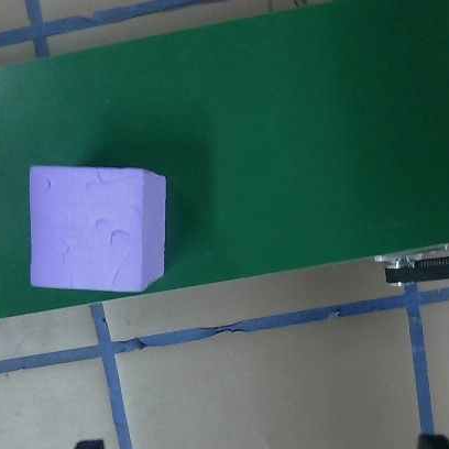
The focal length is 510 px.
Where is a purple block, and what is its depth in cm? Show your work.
Position in the image: (97, 219)
Endpoints: (31, 227), (164, 230)
Apparent size = √((164 − 31)² + (230 − 227)²) = 133 px
True size ≈ 7.2 cm
Distance = focal length × true size ÷ apparent size = 510 × 7.2 ÷ 133 = 27.6 cm
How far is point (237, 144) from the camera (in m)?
0.30
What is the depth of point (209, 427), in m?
0.41
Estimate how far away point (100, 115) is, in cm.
30.2
